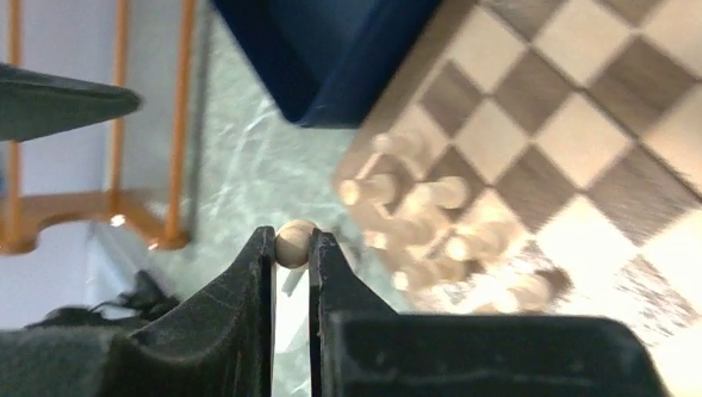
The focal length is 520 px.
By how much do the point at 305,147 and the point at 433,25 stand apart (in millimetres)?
153

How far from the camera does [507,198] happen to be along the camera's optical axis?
9.61 inches

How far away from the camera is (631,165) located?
20.5cm

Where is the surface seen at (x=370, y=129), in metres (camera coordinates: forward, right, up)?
(0.304, 0.011, 0.041)

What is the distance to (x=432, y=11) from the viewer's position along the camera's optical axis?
26.5 cm

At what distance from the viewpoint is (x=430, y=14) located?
0.267 meters

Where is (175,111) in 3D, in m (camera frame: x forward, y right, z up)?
(0.494, -0.172, 0.085)

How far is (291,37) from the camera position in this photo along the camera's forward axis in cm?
38.8

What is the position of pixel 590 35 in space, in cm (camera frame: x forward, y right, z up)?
(21.1, 9.6, 6.6)

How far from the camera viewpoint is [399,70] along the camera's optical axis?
28.4cm

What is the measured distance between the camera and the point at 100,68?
26.39 inches

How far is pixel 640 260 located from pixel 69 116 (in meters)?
0.238

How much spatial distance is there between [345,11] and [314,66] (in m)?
0.046

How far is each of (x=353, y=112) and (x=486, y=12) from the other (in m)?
0.094

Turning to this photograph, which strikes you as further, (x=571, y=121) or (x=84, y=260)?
(x=84, y=260)

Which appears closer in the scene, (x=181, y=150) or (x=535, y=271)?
(x=535, y=271)

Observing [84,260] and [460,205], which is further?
[84,260]

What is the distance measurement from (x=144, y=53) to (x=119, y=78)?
6.3 centimetres

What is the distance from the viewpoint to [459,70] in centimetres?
25.7

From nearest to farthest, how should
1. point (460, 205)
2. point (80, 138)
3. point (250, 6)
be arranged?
point (460, 205) → point (250, 6) → point (80, 138)

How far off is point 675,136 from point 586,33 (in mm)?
53

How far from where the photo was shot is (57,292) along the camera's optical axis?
77.2cm

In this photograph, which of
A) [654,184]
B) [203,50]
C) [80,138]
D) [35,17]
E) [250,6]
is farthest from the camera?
[80,138]
